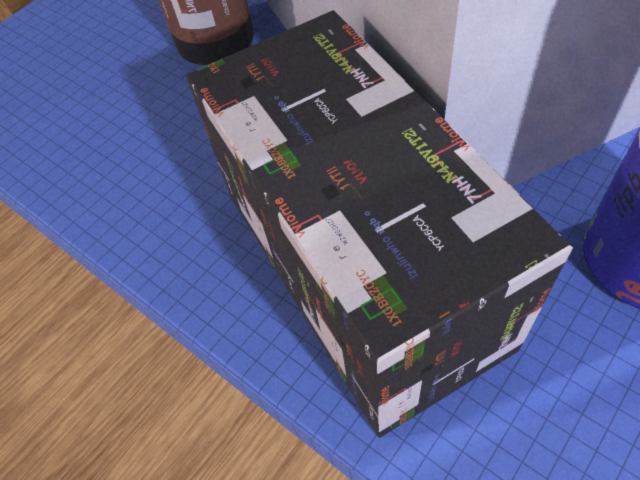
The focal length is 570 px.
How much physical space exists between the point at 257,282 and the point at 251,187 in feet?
0.21

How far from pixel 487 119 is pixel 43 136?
23.1cm

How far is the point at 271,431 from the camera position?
1087 millimetres

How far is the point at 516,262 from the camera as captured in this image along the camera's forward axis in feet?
0.50

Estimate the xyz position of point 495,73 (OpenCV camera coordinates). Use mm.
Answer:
(59, -56, 192)

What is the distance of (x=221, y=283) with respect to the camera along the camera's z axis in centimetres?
24.7

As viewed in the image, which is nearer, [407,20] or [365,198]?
[365,198]

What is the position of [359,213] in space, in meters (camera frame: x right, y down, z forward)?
(0.012, -0.008, 0.167)

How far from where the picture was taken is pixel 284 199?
172 millimetres

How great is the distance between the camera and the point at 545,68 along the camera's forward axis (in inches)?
7.97

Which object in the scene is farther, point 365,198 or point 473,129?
point 473,129

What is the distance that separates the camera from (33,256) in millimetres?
1363

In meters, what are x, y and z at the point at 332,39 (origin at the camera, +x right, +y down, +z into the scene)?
(0.005, -0.074, 0.210)

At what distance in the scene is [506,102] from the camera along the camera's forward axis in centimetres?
20.8

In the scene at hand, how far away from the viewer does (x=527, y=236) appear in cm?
15.7

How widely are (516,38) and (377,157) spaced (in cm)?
6.0

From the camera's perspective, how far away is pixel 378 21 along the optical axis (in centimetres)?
21.5

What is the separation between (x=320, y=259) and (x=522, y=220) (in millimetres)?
58

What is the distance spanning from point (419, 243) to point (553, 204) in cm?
12.1

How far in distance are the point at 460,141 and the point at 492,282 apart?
0.05 m

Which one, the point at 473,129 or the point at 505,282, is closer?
the point at 505,282

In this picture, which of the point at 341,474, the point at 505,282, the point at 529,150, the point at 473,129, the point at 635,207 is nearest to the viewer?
the point at 505,282

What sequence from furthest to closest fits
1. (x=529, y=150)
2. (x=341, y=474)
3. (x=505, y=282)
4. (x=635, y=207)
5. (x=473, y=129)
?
1. (x=341, y=474)
2. (x=529, y=150)
3. (x=473, y=129)
4. (x=635, y=207)
5. (x=505, y=282)
